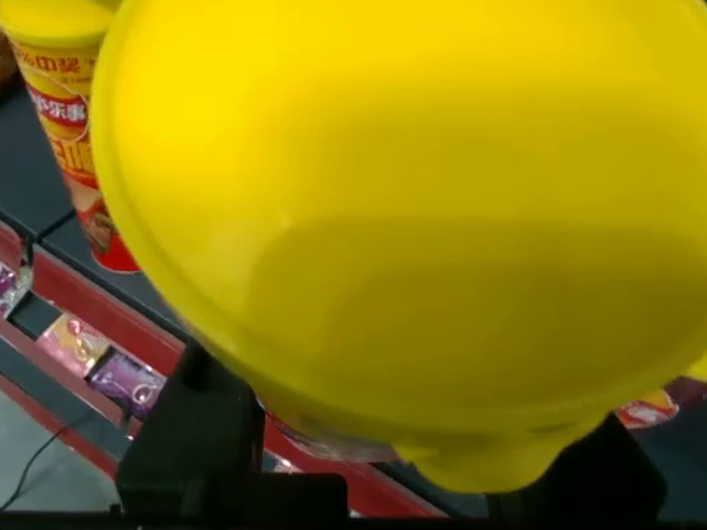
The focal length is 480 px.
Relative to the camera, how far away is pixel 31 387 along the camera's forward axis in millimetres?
1057

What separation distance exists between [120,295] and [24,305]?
55.6 cm

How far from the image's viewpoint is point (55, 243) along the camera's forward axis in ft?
1.334

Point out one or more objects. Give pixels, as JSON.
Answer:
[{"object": "yellow-lidded can", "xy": [424, 220]}]

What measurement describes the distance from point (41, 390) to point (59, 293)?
0.846 meters

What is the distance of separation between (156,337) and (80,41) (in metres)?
0.215

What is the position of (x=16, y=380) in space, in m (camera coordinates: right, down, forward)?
(-0.776, 0.267, 1.059)

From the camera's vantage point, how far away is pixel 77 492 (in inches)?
42.01

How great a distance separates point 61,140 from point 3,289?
66.2cm

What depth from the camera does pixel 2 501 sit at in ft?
3.403

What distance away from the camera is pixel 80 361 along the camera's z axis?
751 mm

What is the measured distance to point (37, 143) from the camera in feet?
1.575

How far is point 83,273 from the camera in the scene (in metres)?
0.397

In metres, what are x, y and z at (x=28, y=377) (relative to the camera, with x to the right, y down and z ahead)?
(-0.754, 0.262, 1.069)

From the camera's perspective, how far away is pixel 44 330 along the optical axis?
0.773m
